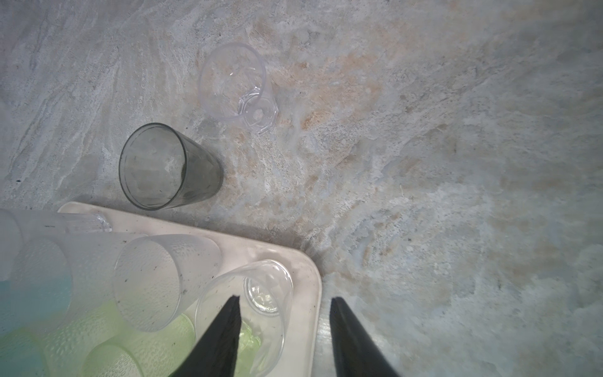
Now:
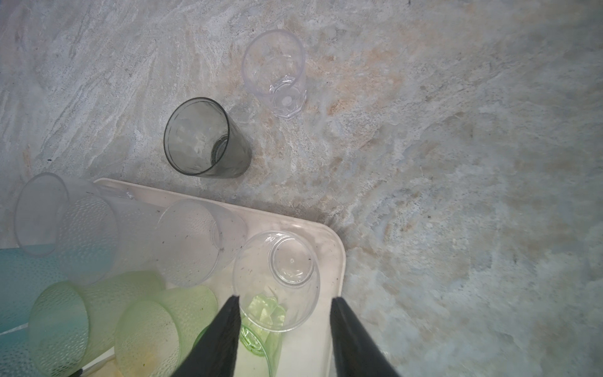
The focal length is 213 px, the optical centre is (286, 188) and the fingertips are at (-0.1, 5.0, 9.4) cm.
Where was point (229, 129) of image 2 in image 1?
[186, 158]
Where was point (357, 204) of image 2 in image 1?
[334, 226]
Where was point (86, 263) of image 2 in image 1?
[40, 310]
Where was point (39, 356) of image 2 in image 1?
out of view
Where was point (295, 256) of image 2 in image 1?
[271, 282]
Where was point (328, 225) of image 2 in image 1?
[304, 249]
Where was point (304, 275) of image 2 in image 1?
[281, 301]
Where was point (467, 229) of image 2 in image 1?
[449, 252]
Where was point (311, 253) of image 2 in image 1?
[288, 278]
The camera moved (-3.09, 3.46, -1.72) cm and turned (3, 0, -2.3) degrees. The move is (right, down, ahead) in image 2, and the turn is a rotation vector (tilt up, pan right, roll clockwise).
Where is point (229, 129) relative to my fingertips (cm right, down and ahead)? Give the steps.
Same point in image 1: (186, 158)
Lens distortion: small
Corrected for the turn = (186, 158) rotated by (-3, 0, 2.3) degrees = (188, 165)
Parallax in x = 188 - 229 = -41 px
Pixels from centre = 188 - 286 = -98 px
Depth = (focal length * move right - pixels from centre * move ahead) / parallax = (213 * (-3.09) - (-98) * (-1.72)) / (-41) = (-658.17 - 168.56) / (-41) = -826.73 / (-41) = 20.2 cm
Right of the camera ~ -5.4 cm
Down from the camera ~ -5.2 cm
Offset = (right, down, depth) - fingertips = (-5.4, -5.2, 20.2) - (-0.1, 5.0, 9.4) = (-5.3, -10.2, 10.8) cm
Would the fingertips close on that exact spot? no
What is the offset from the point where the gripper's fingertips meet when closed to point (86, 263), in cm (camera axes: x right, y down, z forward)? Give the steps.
Same point in image 1: (40, 310)
Lens distortion: small
Corrected for the turn = (40, 310) rotated by (-3, 0, 2.3) degrees = (27, 315)
Parallax in x = 27 - 86 = -59 px
Pixels from centre = 27 - 286 = -259 px
Depth = (focal length * move right - pixels from centre * move ahead) / parallax = (213 * (-3.09) - (-259) * (-1.72)) / (-59) = (-658.17 - 445.48) / (-59) = -1103.65 / (-59) = 18.7 cm
Right of the camera ~ -17.6 cm
Down from the camera ~ 6.2 cm
Offset = (right, down, depth) - fingertips = (-17.6, 6.2, 18.7) - (-0.1, 5.0, 9.4) = (-17.5, 1.2, 9.3) cm
Would the fingertips close on that exact spot? no
